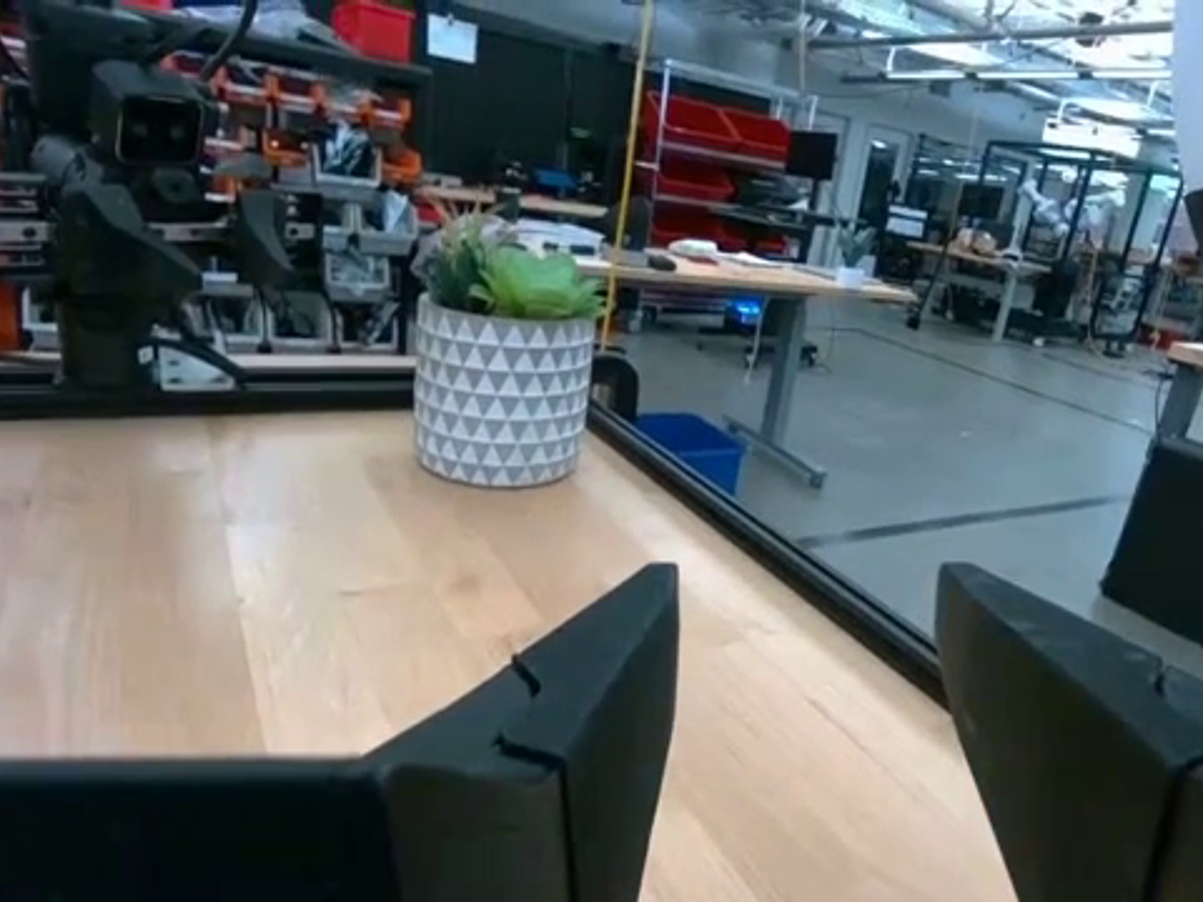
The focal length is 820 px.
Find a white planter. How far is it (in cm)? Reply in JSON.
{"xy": [502, 367], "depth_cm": 56.2}
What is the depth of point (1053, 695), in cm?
7.5
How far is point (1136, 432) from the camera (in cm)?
447.8
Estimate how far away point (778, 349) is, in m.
3.178
